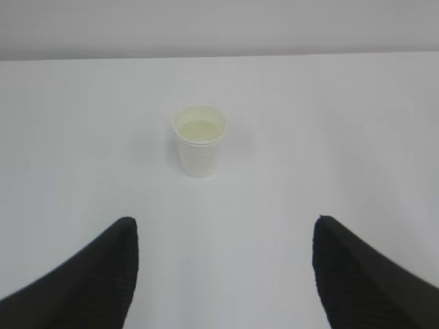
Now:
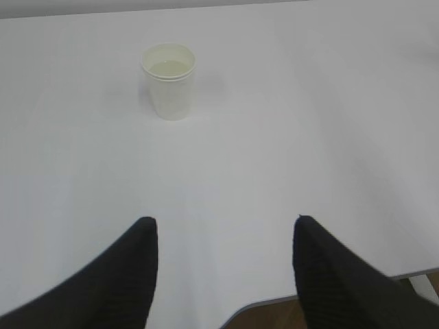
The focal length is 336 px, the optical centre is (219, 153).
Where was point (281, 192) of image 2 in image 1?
[306, 270]
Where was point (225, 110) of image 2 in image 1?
[251, 170]
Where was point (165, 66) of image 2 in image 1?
[195, 126]
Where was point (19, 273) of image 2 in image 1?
out of view
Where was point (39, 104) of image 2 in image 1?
[68, 152]
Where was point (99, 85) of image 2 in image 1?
[128, 135]
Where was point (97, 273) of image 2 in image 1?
on the gripper
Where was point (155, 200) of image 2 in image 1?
[175, 269]
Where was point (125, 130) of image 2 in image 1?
[150, 186]
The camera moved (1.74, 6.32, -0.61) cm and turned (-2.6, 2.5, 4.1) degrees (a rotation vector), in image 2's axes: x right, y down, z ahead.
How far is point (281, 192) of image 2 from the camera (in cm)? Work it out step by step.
Same point in image 1: (306, 270)
Lens distortion: small
Without the rotation = (306, 270) rotated by (2.6, -2.5, -4.1) degrees = (297, 246)
Disparity in y = 246 - 192 = 54 px
Pixels from centre = 246 - 153 = 93 px
Depth = (focal length · move down - pixels from centre · move ahead) / disparity = (336 · 6.32 - 93 · (-0.61)) / 54 = (2123.52 - (-56.73)) / 54 = 2180.25 / 54 = 40.4 cm
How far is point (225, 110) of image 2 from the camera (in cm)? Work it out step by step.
Same point in image 1: (251, 170)
Lens distortion: small
Without the rotation = (251, 170) rotated by (2.6, -2.5, -4.1) degrees = (237, 153)
Disparity in y = 153 - 110 = 43 px
Pixels from centre = 153 - 153 = 0 px
Depth = (focal length · move down - pixels from centre · move ahead) / disparity = (336 · 6.32 - 0 · (-0.61)) / 43 = (2123.52 - 0) / 43 = 2123.52 / 43 = 49.4 cm
